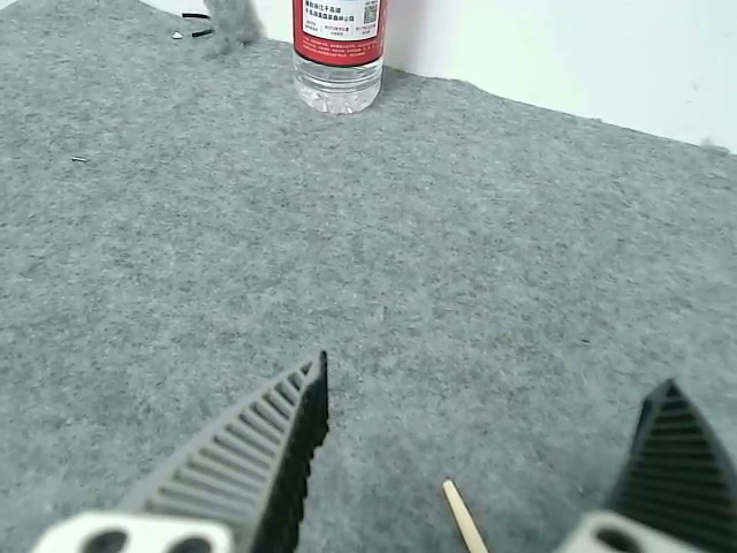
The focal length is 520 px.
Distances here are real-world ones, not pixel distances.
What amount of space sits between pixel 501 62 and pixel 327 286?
0.237 m

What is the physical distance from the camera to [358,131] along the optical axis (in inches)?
13.82

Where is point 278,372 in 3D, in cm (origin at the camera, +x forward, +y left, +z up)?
(22.1, 3.7, -4.1)

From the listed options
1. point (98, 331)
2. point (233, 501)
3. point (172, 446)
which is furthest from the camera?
point (98, 331)

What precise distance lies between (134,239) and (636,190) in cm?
29.9

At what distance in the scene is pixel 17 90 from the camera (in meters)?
0.352

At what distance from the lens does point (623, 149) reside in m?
0.362

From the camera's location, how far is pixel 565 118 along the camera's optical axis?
384 millimetres

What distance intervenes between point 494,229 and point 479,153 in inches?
2.91

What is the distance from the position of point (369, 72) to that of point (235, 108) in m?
0.095

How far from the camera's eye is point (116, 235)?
0.269m

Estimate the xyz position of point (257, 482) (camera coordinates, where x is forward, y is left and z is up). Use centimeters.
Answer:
(8.5, 1.8, -3.3)

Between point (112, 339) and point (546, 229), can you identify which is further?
point (546, 229)

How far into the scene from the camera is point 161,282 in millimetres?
249

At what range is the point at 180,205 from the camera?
28.8 centimetres

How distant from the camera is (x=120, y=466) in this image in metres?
0.190

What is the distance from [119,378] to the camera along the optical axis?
21.4 cm

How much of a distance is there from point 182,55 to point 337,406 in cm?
31.9

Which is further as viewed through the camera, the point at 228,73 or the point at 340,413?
the point at 228,73

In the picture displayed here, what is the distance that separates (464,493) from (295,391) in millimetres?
114

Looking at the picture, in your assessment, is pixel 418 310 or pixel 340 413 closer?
pixel 340 413

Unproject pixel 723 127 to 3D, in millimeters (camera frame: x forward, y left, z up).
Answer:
(361, -248, 104)

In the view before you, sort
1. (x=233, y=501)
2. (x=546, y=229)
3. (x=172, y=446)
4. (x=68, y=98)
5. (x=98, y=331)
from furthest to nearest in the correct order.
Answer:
(x=68, y=98) > (x=546, y=229) > (x=98, y=331) > (x=172, y=446) > (x=233, y=501)
